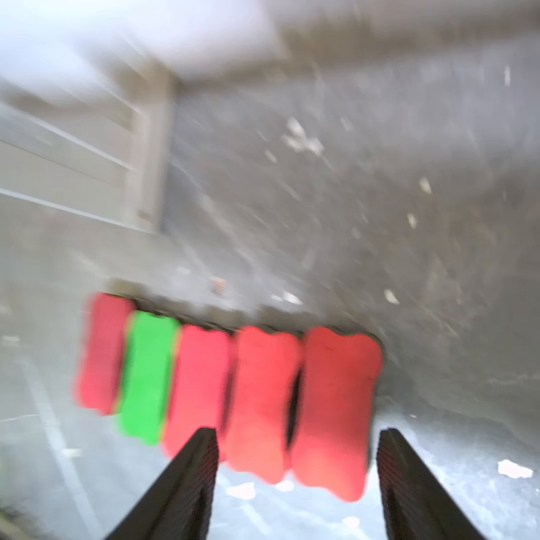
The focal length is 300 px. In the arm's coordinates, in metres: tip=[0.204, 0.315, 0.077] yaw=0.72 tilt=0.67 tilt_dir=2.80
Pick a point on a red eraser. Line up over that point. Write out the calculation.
Red eraser: at (341, 358)
Spot straight below the gripper: (332, 399)
Error right in the image ≈ 0.005 m
Error up in the image ≈ 0.017 m
Image right, in the arm's axes = (cos(yaw), sin(yaw)) = (cos(0.72), sin(0.72)) = (0.752, 0.659)
Image up, in the arm's axes = (-sin(yaw), cos(yaw)) = (-0.659, 0.752)
Move = error right × image right + error up × image up = 0.005 × (0.752, 0.659) + 0.017 × (-0.659, 0.752) = (-0.007, 0.016) m
Target = tip + move = (0.204, 0.315) + (-0.007, 0.016) = (0.197, 0.331) m
Length of the move = √((-0.007)² + 0.016²) = 0.017 m
Lined up before the move (within 0.02 m)? 0.017 < 0.02, so yes
